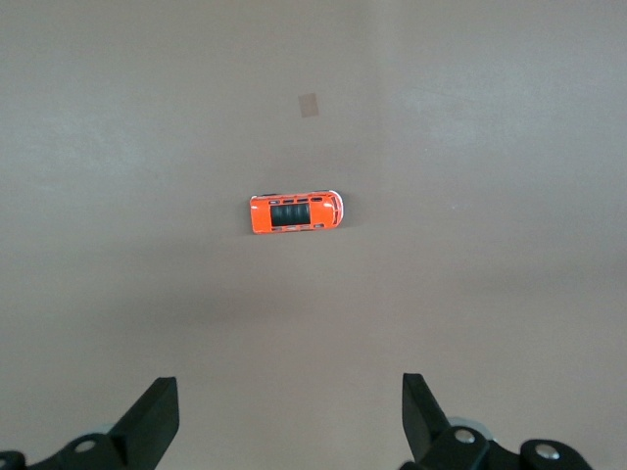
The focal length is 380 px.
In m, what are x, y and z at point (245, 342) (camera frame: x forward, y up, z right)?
(0.575, -0.156, -0.108)

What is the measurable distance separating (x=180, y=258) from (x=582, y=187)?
575 millimetres

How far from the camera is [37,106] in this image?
0.52 metres

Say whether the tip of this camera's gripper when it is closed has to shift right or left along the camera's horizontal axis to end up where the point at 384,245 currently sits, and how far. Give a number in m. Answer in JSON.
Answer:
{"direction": "right", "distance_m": 0.107}

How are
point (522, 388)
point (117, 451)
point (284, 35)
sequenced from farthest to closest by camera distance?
point (522, 388) → point (284, 35) → point (117, 451)

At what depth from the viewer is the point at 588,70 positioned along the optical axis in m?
0.49

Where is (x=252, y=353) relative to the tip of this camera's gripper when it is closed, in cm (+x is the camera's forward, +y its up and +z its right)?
(41.4, -11.3, -8.8)

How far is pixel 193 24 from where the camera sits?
0.49 meters

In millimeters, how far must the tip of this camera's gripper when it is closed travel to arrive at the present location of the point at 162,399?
54

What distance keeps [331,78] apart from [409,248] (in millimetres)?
255

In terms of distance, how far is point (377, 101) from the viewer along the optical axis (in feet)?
1.66

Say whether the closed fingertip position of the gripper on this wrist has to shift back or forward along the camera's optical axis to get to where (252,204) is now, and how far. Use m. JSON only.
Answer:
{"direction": "forward", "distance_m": 0.329}

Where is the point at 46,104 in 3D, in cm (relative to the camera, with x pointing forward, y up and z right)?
(51.4, 18.5, -36.9)

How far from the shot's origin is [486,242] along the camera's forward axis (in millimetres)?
537

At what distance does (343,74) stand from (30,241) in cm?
50.7

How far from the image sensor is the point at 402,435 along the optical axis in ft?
1.97

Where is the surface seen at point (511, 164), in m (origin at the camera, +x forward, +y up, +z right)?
(0.516, 0.102, 0.267)

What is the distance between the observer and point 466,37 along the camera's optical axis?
0.49 metres

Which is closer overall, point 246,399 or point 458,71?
point 458,71

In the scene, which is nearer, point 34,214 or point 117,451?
point 117,451

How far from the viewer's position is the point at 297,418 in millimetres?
599

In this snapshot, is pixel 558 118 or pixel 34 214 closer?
pixel 558 118

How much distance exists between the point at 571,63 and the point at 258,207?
0.45 metres

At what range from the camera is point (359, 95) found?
0.50 m

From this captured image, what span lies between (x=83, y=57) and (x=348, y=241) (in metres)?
0.43

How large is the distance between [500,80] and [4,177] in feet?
2.29

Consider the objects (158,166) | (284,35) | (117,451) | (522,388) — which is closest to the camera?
(117,451)
